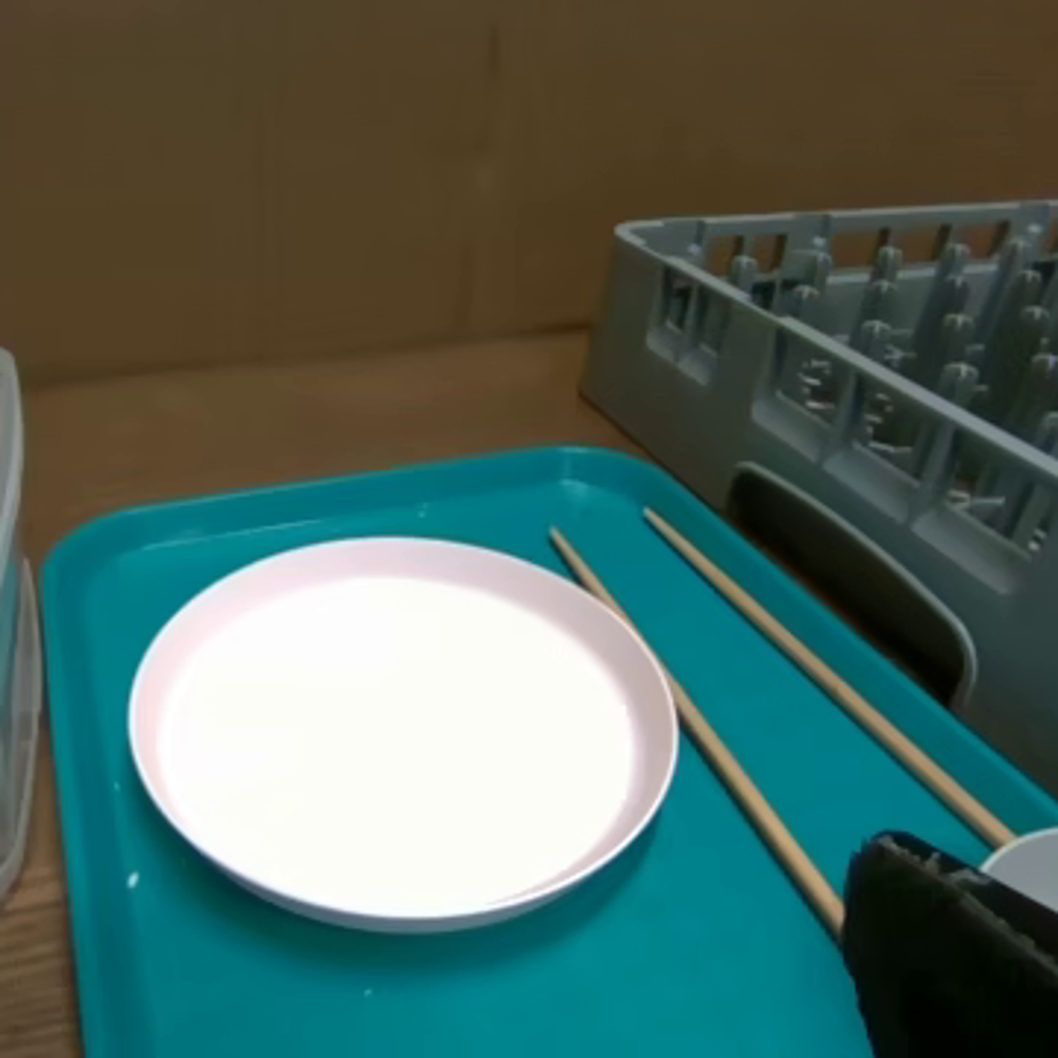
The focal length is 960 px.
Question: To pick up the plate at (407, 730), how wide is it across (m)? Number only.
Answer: 0.184

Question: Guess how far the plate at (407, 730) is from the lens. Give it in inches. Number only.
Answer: 13.4

